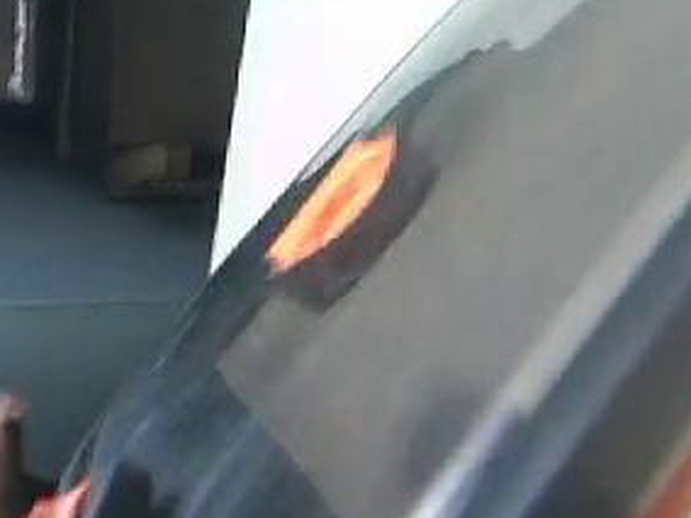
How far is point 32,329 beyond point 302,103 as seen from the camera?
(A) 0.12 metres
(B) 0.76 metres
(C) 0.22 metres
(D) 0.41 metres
B

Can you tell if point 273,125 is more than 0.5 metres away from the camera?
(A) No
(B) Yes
B

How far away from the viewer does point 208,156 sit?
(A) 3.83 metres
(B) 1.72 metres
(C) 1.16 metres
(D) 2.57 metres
B

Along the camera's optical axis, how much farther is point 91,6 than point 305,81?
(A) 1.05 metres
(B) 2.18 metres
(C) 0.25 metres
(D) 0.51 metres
A

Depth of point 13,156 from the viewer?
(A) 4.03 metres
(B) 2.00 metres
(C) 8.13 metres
B

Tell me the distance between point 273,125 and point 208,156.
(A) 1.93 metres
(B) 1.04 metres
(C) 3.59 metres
B

